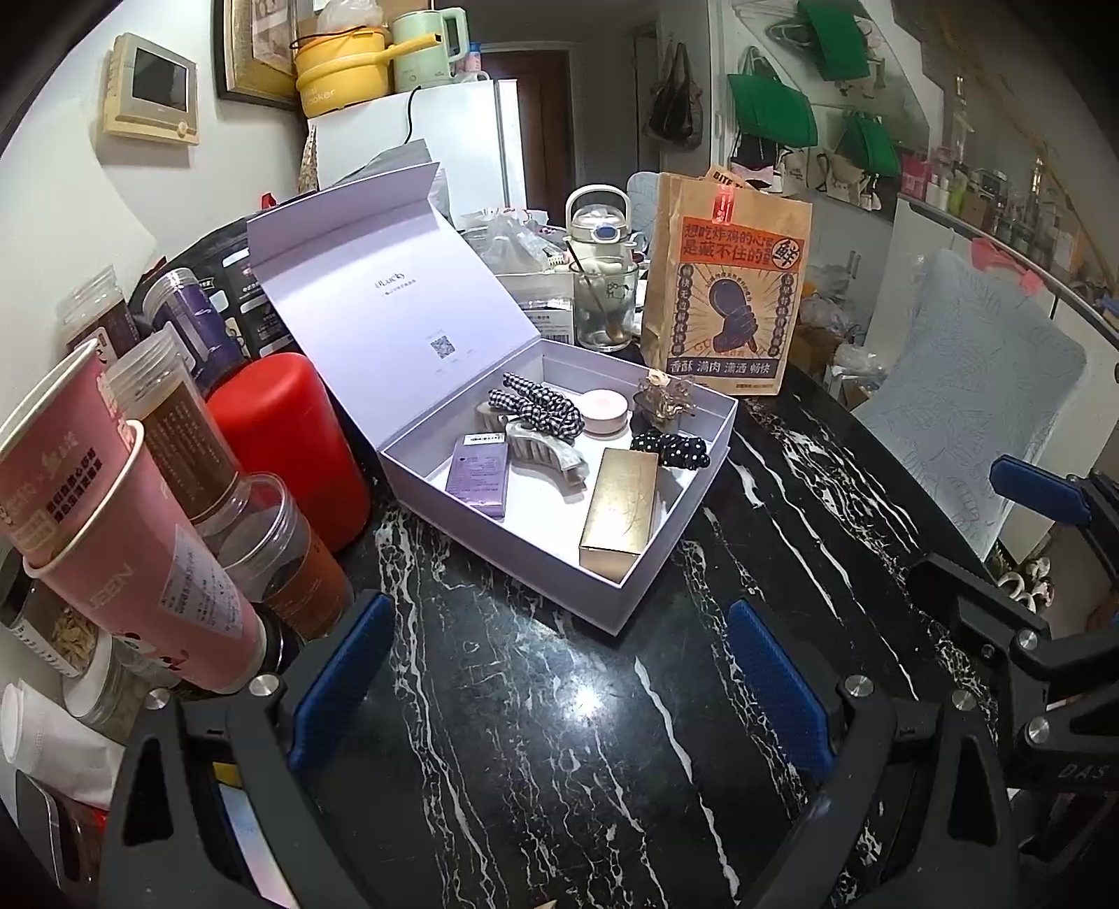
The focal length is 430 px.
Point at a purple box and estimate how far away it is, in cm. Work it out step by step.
Location: (479, 466)
Opposite edges: (448, 473), (507, 477)
Size in pixels = √((507 - 448)² + (477 - 473)²) = 59 px
Real size ≈ 5.2 cm
Distance from the camera = focal length · real size / size in pixels = 430 · 5.2 / 59 = 37.9 cm
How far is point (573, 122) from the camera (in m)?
2.83
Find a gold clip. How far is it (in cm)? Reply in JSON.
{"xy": [661, 398], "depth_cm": 35.7}
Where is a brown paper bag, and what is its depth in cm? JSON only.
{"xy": [722, 293], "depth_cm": 37.7}
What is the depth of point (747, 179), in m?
1.46
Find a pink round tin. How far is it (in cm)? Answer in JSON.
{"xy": [602, 410], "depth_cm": 40.7}
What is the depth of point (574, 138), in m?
2.94
